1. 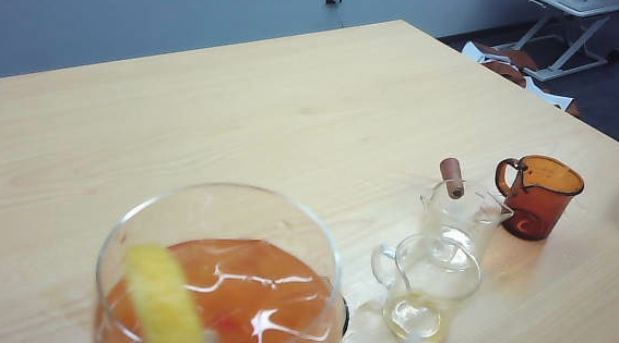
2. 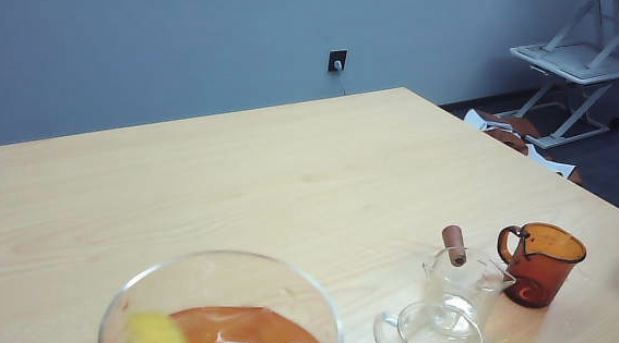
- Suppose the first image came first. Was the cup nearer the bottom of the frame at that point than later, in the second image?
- No.
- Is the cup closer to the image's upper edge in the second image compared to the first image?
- No.
